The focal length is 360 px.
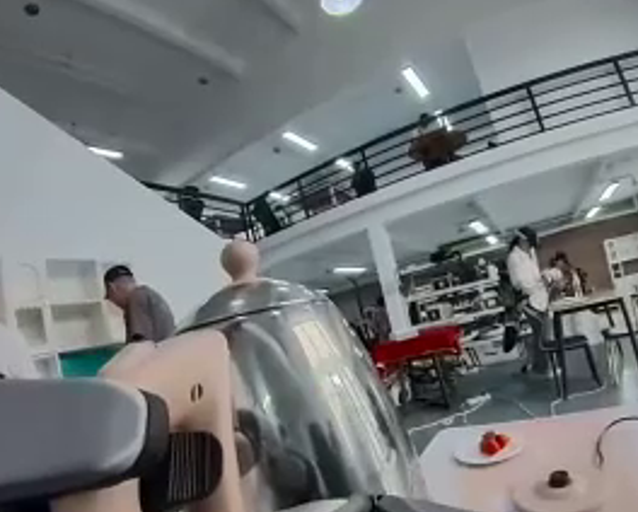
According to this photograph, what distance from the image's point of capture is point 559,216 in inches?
211.89

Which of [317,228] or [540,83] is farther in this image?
[317,228]

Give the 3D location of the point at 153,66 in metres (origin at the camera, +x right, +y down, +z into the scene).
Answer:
(-2.403, -2.756, 5.011)

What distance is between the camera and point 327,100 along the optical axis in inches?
219.29

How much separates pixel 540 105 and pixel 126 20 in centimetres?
527.4

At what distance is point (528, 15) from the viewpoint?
4093mm

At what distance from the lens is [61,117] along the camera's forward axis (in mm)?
5201

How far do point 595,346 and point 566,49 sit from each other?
381.4 centimetres

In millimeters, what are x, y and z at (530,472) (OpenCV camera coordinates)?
(368, 375, 503)

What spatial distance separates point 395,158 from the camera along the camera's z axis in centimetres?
520.6

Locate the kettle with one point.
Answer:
(298, 387)

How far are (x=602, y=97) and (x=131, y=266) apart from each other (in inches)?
213.55

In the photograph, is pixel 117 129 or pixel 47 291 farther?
pixel 117 129

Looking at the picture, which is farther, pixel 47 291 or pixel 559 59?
pixel 559 59

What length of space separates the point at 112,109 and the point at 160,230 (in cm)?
352.4

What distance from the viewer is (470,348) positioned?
4172 mm

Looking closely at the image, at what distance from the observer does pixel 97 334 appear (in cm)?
241.6

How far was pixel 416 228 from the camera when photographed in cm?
541.6
